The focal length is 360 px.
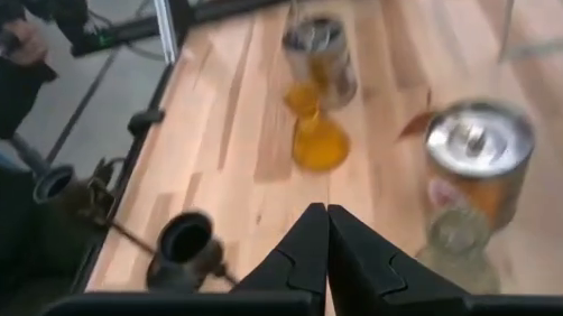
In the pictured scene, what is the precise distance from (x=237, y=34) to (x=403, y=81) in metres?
0.331

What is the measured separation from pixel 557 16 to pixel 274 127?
1.252 feet

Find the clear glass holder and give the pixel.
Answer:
[458,238]

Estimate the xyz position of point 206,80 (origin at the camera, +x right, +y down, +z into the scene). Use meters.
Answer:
(-0.119, -0.125, 0.592)

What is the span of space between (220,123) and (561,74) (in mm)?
411

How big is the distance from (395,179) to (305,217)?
298 mm

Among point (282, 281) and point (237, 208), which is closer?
point (282, 281)

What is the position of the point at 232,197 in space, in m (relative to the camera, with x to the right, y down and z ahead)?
(-0.055, 0.045, 0.420)

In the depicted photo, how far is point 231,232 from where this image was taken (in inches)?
15.35

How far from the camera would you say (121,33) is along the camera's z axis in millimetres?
762

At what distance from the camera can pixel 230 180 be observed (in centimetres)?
43.8

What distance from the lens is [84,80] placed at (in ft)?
2.396

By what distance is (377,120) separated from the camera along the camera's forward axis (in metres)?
0.427

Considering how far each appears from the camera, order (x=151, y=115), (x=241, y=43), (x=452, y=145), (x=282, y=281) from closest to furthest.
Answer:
1. (x=282, y=281)
2. (x=452, y=145)
3. (x=151, y=115)
4. (x=241, y=43)

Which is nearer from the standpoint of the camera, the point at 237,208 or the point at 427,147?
the point at 427,147

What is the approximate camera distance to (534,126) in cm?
35.8

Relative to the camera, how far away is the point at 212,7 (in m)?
0.711

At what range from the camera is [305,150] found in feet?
1.315
